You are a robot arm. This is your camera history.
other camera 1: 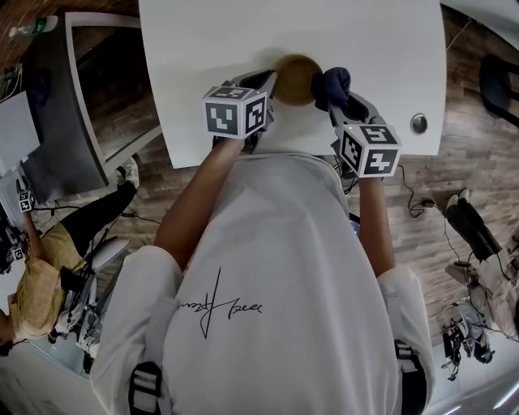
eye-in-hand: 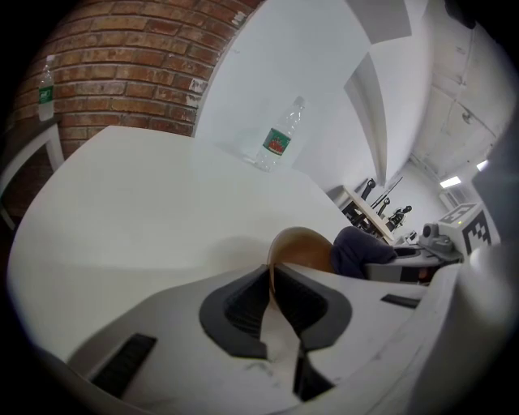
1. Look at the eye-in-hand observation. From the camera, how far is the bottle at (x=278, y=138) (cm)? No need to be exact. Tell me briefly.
30 centimeters.
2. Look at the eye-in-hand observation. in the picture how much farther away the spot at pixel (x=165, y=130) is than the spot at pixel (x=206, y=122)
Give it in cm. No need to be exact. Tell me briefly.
Just about 7 centimeters.
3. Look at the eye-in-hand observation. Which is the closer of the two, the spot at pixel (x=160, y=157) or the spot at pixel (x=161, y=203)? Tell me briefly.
The spot at pixel (x=161, y=203).
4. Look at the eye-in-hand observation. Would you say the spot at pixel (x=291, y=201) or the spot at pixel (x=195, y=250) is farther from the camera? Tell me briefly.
Looks like the spot at pixel (x=291, y=201).
